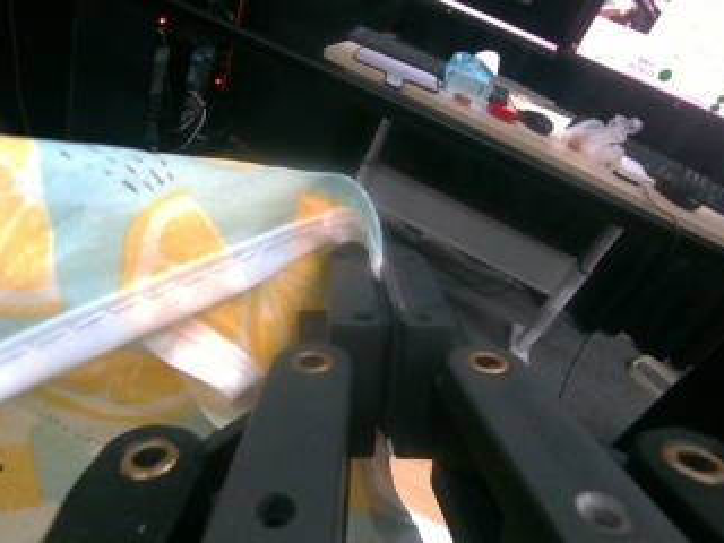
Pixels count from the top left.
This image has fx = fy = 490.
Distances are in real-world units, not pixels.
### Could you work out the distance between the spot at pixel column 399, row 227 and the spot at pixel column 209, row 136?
roughly 83.3 cm

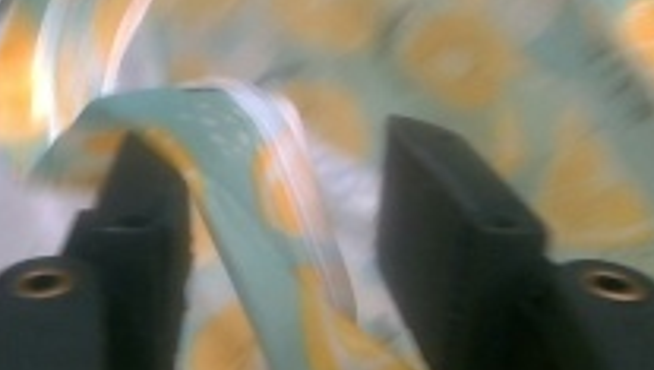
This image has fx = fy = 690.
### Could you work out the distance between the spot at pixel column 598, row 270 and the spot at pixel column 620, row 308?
roughly 0.7 cm

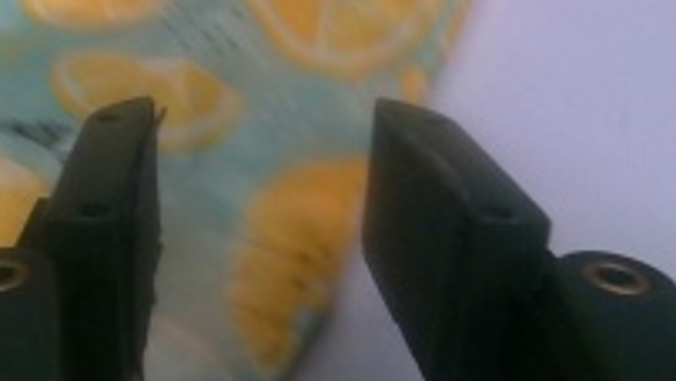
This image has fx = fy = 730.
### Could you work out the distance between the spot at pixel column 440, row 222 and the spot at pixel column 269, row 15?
roughly 7.0 cm

